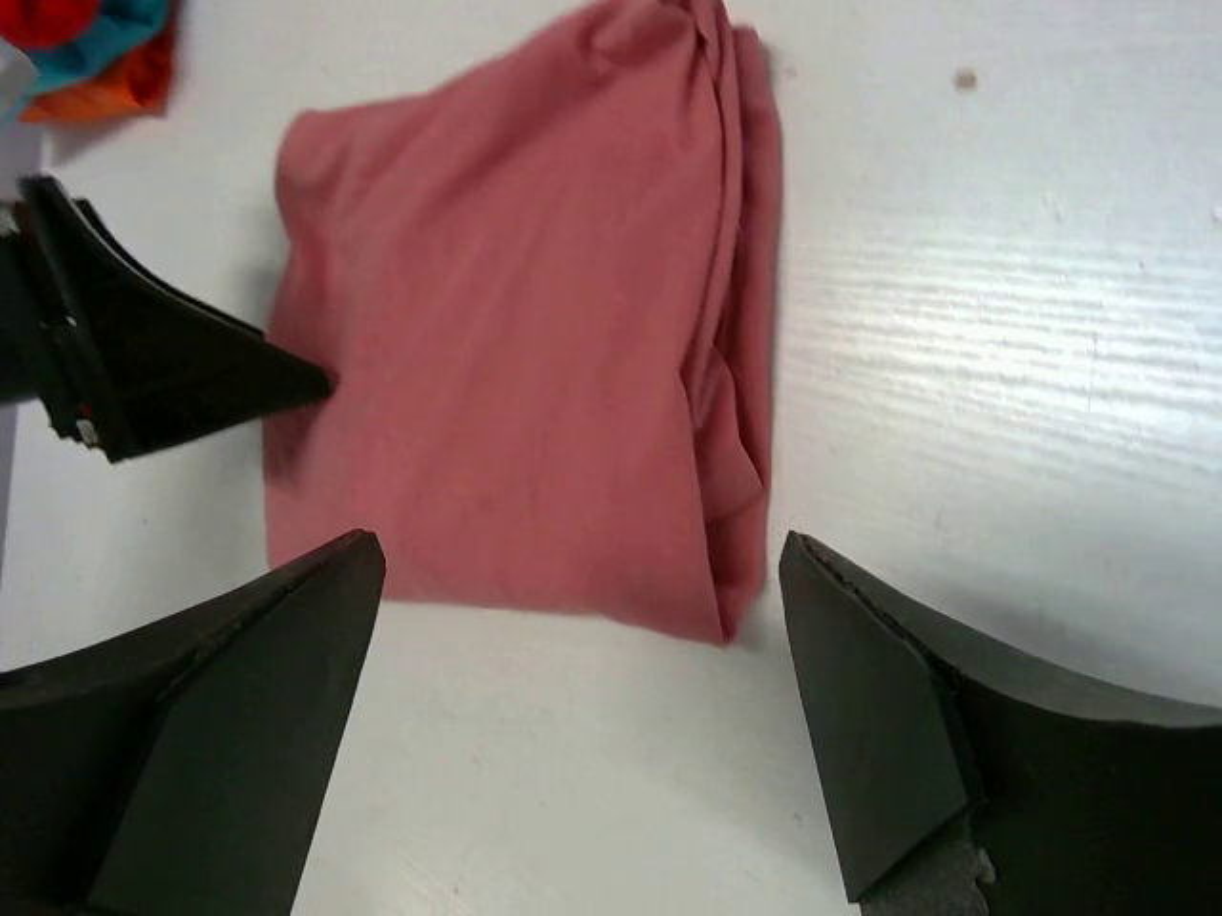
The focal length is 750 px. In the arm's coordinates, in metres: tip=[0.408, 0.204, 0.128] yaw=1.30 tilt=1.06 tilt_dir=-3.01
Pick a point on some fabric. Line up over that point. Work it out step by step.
Fabric: pixel (527, 281)
Spot straight below the gripper: (793, 533)
Gap right in the picture ≈ -0.089 m
Gap up in the picture ≈ 0.090 m
Picture right, in the arm's axes = (cos(yaw), sin(yaw)) = (cos(1.30), sin(1.30)) = (0.267, 0.964)
Picture up, in the arm's axes = (-sin(yaw), cos(yaw)) = (-0.964, 0.267)
Move = gap right * picture right + gap up * picture up = -0.089 * (0.267, 0.964) + 0.090 * (-0.964, 0.267) = (-0.111, -0.062) m
New position = tip + move = (0.408, 0.204) + (-0.111, -0.062) = (0.297, 0.142) m
Length of the move = sqrt((-0.111)^2 + (-0.062)^2) = 0.127 m
Already lined up (within 0.02 m)? 0.127 >= 0.02, so no
